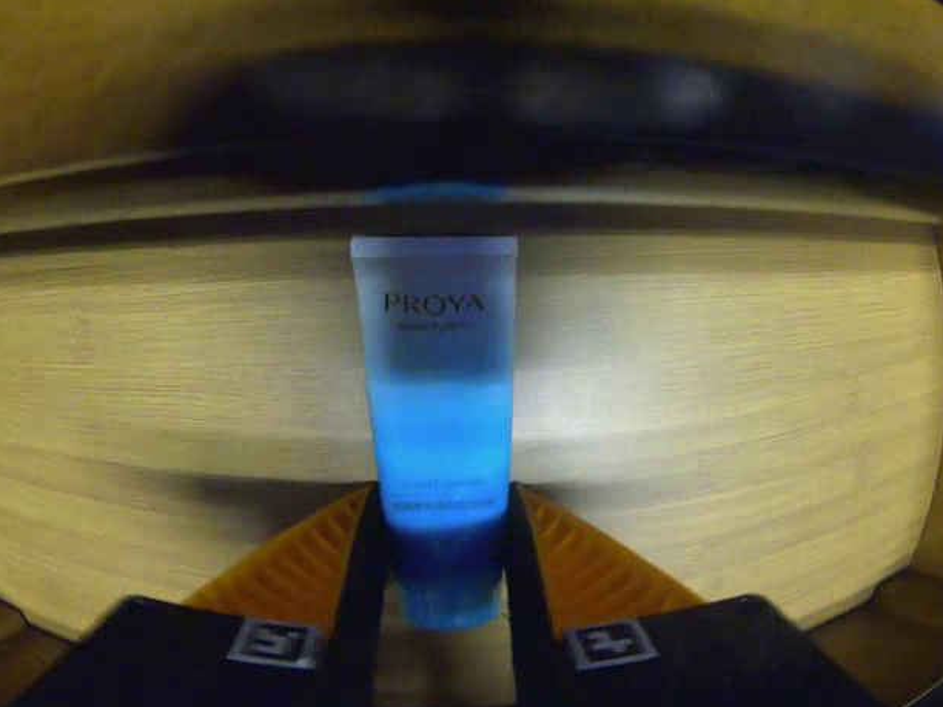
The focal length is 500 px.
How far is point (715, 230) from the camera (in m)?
0.159
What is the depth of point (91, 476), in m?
0.149
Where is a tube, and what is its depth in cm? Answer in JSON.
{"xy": [439, 405], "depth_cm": 10.8}
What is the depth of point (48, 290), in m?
0.156
